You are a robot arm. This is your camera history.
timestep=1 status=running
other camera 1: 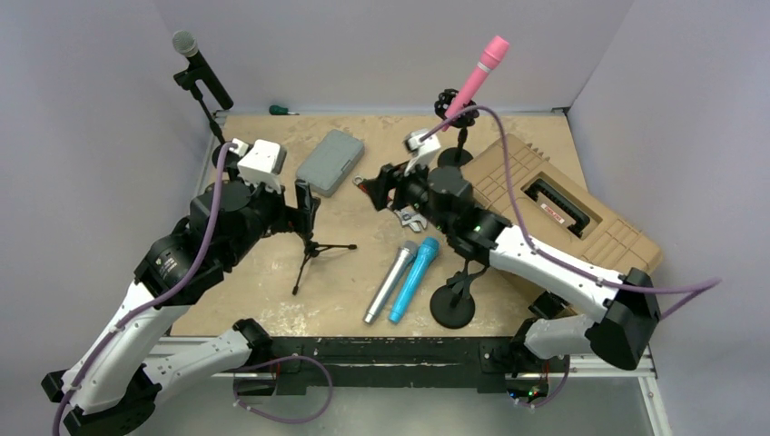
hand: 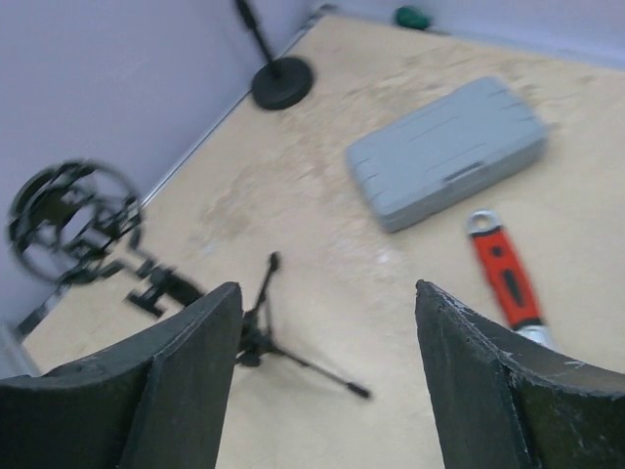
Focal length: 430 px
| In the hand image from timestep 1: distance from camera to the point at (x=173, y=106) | 68 centimeters. |
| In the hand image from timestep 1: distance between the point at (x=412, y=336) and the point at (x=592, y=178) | 25 centimeters. |
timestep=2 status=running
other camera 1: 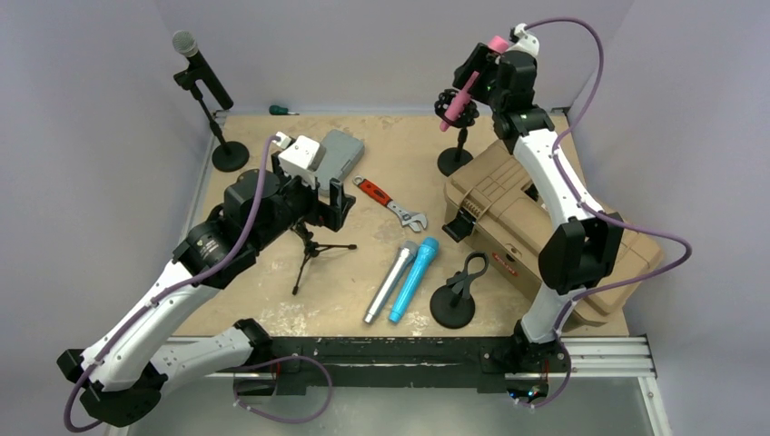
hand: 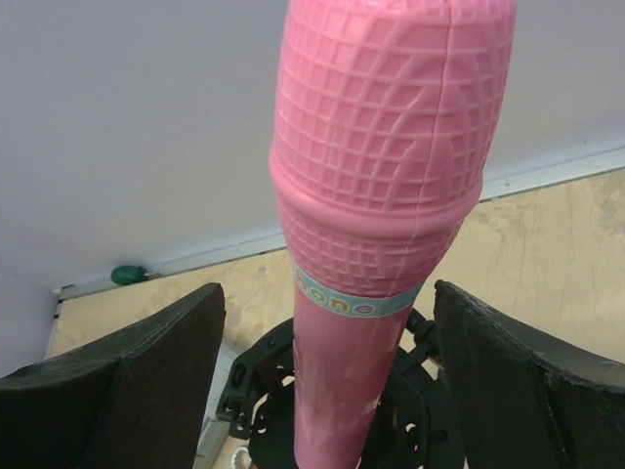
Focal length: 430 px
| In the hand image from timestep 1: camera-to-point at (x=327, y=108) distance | 62 centimeters. |
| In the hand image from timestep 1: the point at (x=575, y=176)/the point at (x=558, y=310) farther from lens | The point at (x=575, y=176). |
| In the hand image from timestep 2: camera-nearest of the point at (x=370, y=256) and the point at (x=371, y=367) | The point at (x=370, y=256). |
